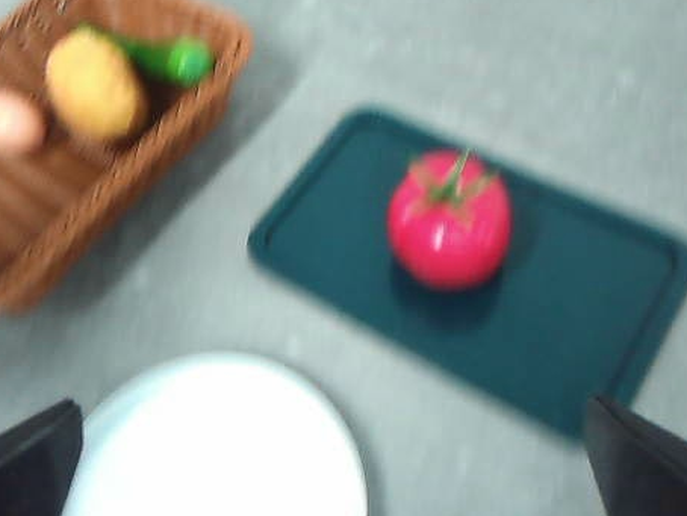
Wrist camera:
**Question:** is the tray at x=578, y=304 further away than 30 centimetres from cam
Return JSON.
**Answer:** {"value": true}

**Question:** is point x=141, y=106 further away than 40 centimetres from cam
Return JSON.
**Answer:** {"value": true}

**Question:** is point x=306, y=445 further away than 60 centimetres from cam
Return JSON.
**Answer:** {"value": false}

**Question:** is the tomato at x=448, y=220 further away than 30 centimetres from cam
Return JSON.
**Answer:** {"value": true}

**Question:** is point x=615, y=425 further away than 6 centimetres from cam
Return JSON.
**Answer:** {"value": true}

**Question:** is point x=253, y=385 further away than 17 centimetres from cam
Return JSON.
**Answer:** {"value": true}

